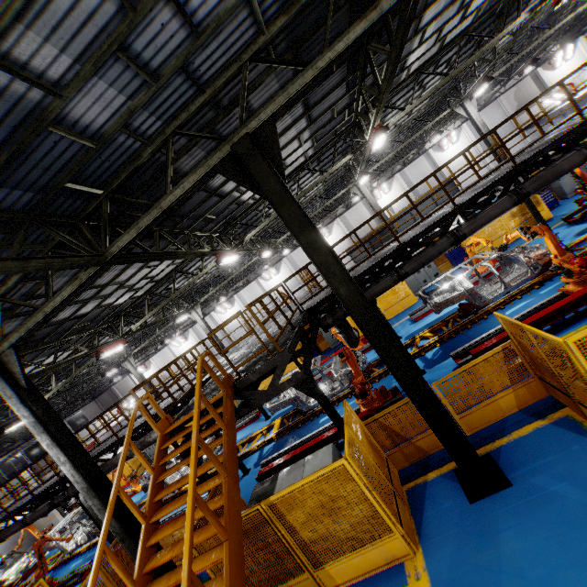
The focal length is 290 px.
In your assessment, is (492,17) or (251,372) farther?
(492,17)

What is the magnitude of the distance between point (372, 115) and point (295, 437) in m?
12.3

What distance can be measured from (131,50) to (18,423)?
20032 mm

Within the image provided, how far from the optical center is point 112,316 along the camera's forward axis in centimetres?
1493

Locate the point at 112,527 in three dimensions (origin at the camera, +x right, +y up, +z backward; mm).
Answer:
(-4443, -5748, -7199)

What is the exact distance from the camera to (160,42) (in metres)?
4.12

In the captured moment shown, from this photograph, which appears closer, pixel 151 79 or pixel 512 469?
pixel 151 79

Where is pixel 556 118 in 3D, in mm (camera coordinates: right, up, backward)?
(26803, 17822, -29938)

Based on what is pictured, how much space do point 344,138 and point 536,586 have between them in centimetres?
1329

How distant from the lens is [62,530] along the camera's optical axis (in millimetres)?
21375

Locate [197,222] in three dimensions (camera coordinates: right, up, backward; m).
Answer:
(-3.52, 2.61, -10.78)

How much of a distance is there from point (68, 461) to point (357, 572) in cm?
692

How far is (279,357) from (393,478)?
150 inches

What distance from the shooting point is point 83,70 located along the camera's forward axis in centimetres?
375

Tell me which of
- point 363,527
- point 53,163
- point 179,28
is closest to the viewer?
point 179,28

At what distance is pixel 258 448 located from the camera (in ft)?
43.6

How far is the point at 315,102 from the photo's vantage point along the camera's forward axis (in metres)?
8.57

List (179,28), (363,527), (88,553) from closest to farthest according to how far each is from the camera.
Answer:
(179,28) → (363,527) → (88,553)

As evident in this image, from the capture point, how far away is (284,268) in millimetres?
36531

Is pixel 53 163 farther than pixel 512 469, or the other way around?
pixel 512 469

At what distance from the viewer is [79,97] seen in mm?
4074

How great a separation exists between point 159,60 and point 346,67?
5.65m

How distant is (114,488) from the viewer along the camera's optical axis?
5609mm
